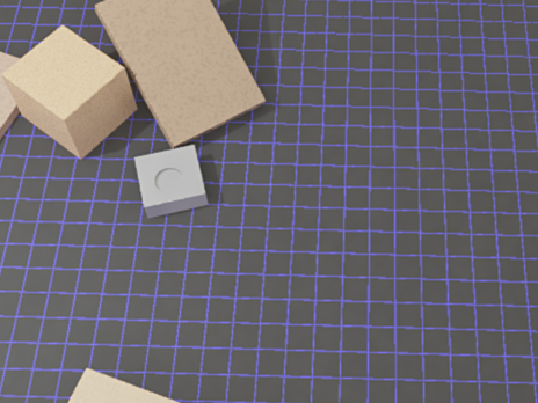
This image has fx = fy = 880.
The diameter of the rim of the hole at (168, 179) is 28 mm.
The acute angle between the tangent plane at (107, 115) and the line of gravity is 0 degrees.
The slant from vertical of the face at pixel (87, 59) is 90 degrees.
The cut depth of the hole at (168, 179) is 4 mm.
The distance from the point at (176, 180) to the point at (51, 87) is 151 mm.
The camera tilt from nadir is 30 degrees.
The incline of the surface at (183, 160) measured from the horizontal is 0 degrees.
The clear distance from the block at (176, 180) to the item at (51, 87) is 54 mm.
